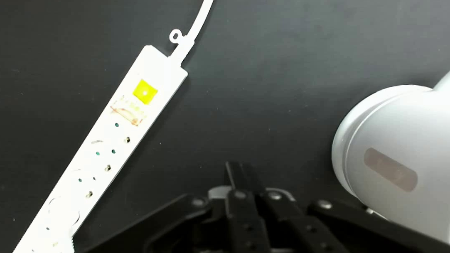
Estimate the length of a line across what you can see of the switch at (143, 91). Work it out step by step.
Real span ≈ 2.0 cm
Edge pixels: (136, 86), (152, 98)
Span in pixels = sqrt((152 - 136)^2 + (98 - 86)^2) = 20 px
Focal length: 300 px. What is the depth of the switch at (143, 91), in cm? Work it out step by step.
Depth = focal length * real span / span in pixels = 300 * 2.0 / 20 = 30.0 cm
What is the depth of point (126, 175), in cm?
37.9
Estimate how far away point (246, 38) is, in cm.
32.2
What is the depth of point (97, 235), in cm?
40.9
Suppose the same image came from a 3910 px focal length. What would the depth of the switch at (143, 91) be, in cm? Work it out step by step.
Depth = focal length * real span / span in pixels = 3910 * 2.0 / 20 = 391.0 cm
